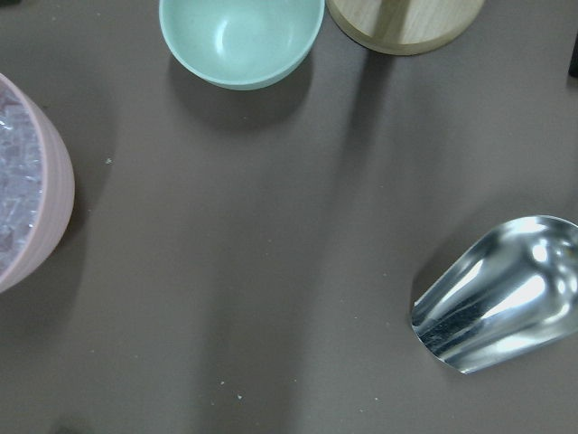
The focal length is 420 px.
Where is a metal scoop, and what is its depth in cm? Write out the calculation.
Position in the image: (504, 302)
Opposite edges: (480, 240), (525, 352)
Apparent size = √((525 - 480)² + (352 - 240)²) = 121 px
Physical size ≈ 9.8 cm
Depth = focal length × physical size / apparent size = 420 × 9.8 / 121 = 34.0 cm
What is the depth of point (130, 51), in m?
0.400
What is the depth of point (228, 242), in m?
0.378
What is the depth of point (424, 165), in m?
0.370
